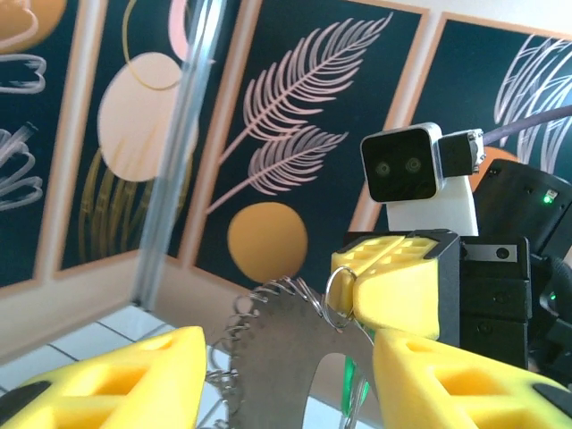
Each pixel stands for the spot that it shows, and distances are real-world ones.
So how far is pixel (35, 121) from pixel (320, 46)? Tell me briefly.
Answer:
About 49.8 cm, straight-line.
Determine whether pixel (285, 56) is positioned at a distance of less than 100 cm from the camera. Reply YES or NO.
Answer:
YES
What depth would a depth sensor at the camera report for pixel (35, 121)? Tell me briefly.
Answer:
About 48.5 cm.
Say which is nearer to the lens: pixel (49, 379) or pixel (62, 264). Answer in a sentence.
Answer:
Pretty sure it's pixel (49, 379).
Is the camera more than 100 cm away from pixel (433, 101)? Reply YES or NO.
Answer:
NO
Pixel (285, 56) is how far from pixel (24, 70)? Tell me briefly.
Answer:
~44.0 cm
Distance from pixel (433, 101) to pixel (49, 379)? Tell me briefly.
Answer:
roughly 68.8 cm
